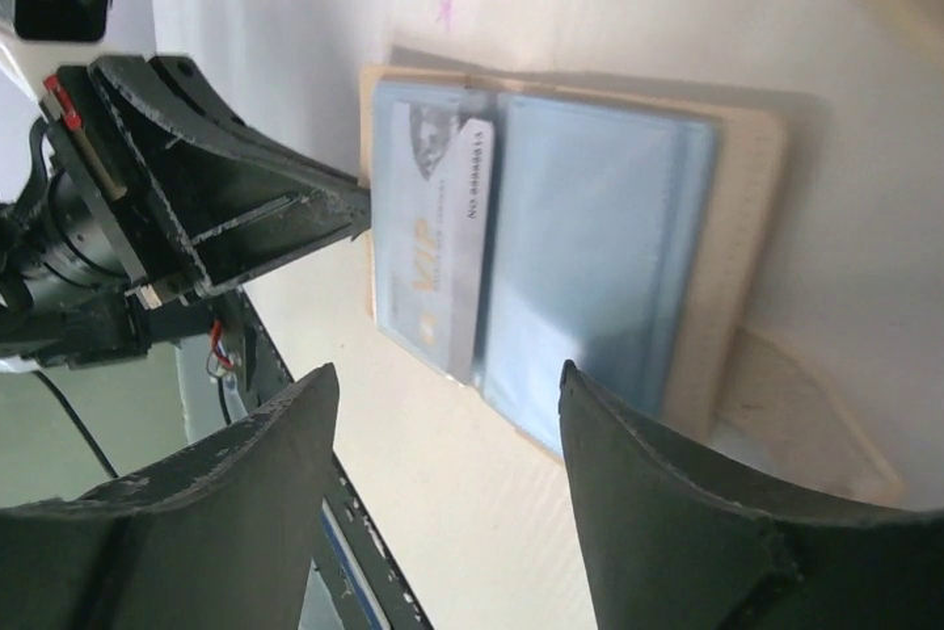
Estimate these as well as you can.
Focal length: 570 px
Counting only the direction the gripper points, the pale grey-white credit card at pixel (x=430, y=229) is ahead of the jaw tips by 5.9 cm.
